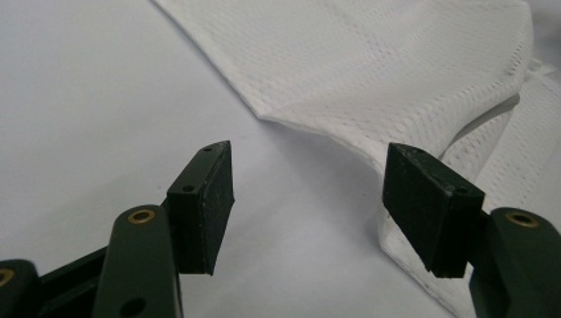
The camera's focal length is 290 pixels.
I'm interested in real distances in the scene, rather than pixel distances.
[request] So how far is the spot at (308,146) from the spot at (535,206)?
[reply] 0.171 m
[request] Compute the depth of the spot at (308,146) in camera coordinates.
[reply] 0.185 m
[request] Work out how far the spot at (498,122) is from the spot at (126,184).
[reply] 0.263 m
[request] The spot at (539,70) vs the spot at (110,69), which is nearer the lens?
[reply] the spot at (110,69)
